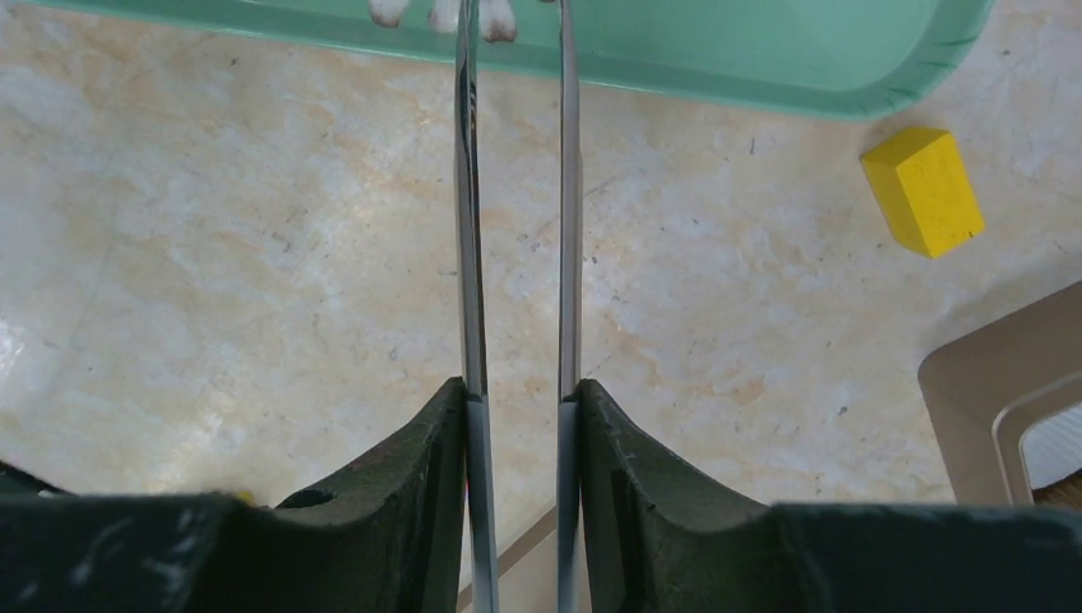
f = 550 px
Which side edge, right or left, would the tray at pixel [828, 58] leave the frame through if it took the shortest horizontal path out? Right
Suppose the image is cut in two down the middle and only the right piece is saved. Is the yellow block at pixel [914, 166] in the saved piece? Yes
